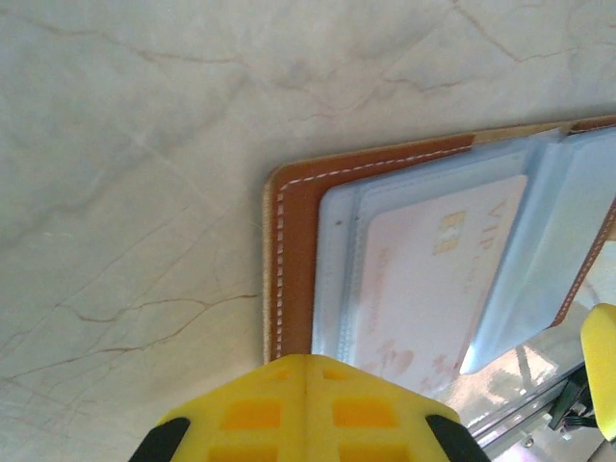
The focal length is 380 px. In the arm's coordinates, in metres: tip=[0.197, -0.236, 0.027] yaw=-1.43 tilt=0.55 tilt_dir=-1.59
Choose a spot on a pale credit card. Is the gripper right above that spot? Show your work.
Pale credit card: at (435, 249)
Where the gripper would land: (282, 343)
Offset right in the picture ≈ 0.040 m
Offset up in the picture ≈ 0.023 m
Picture right, in the arm's axes = (cos(yaw), sin(yaw)) = (cos(-1.43), sin(-1.43)) = (0.140, -0.990)
Picture up, in the arm's axes = (-sin(yaw), cos(yaw)) = (0.990, 0.140)
Move = offset right × picture right + offset up × picture up = 0.040 × (0.140, -0.990) + 0.023 × (0.990, 0.140) = (0.028, -0.036) m
New position = tip + move = (0.197, -0.236) + (0.028, -0.036) = (0.225, -0.272) m
Length of the move = √(0.028² + (-0.036)²) = 0.046 m
Lined up (within 0.02 m)? 0.046 ≥ 0.02, so no
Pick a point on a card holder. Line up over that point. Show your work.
Card holder: at (295, 188)
Where the gripper would land: (282, 343)
Offset right in the picture ≈ 0.002 m
Offset up in the picture ≈ 0.046 m
Picture right, in the arm's axes = (cos(yaw), sin(yaw)) = (cos(-1.43), sin(-1.43)) = (0.140, -0.990)
Picture up, in the arm's axes = (-sin(yaw), cos(yaw)) = (0.990, 0.140)
Move = offset right × picture right + offset up × picture up = 0.002 × (0.140, -0.990) + 0.046 × (0.990, 0.140) = (0.046, 0.004) m
New position = tip + move = (0.197, -0.236) + (0.046, 0.004) = (0.243, -0.232) m
Length of the move = √(0.046² + 0.004²) = 0.046 m
Lined up to begin with (within 0.02 m)? 0.046 ≥ 0.02, so no
